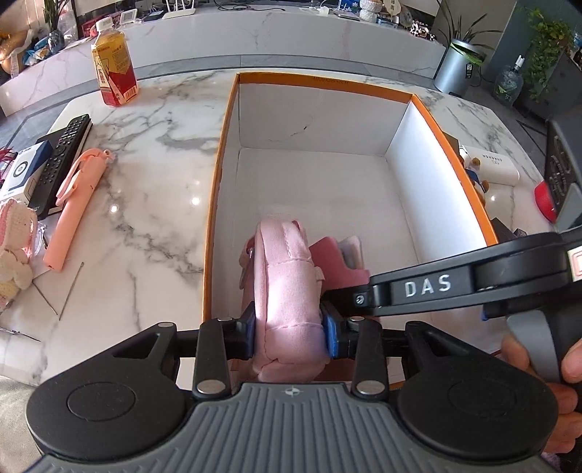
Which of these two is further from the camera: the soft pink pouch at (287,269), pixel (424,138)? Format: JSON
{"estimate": "pixel (424,138)"}
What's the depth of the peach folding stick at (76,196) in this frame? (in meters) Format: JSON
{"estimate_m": 0.257}
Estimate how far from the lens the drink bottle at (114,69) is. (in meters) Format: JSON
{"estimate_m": 0.328}
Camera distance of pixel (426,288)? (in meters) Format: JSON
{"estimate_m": 0.099}
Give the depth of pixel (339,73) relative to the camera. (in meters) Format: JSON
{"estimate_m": 0.524}
